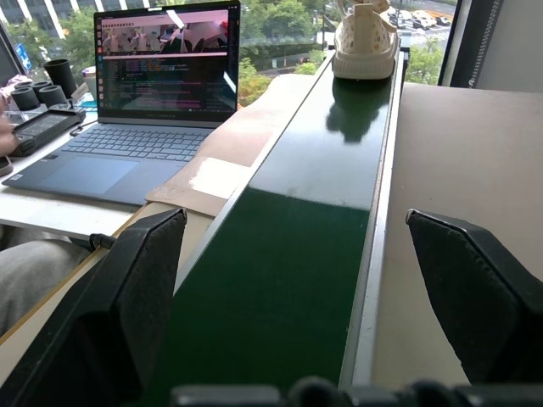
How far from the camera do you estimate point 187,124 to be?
2.013 ft

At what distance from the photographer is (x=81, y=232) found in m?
0.403

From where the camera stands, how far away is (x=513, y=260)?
0.230 feet

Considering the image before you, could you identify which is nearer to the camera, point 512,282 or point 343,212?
point 512,282

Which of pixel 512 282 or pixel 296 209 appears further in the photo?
pixel 296 209

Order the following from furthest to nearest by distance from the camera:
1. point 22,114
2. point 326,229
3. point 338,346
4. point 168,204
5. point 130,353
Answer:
point 22,114, point 168,204, point 326,229, point 338,346, point 130,353

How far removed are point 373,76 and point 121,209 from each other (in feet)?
1.121

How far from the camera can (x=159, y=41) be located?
0.613 metres

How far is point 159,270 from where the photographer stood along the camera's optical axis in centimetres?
8.0

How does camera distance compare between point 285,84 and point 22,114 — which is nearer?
point 285,84

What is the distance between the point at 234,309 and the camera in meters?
0.136

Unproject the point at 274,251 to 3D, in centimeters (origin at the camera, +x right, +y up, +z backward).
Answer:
(0.2, -2.2, -16.2)

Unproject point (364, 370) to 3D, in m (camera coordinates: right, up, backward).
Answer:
(0.032, -0.056, -0.112)

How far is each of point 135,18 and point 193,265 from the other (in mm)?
645

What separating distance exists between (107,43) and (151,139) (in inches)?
9.26

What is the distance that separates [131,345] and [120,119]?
0.676 m

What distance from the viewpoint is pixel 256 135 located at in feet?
1.323

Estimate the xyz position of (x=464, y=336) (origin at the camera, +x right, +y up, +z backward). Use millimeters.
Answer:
(44, -30, -75)

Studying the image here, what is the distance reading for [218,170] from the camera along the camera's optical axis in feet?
1.146

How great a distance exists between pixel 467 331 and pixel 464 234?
22 mm

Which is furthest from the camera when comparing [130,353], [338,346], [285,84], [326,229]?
[285,84]

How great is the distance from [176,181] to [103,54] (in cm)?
47.9

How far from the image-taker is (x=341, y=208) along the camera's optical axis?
0.184 m
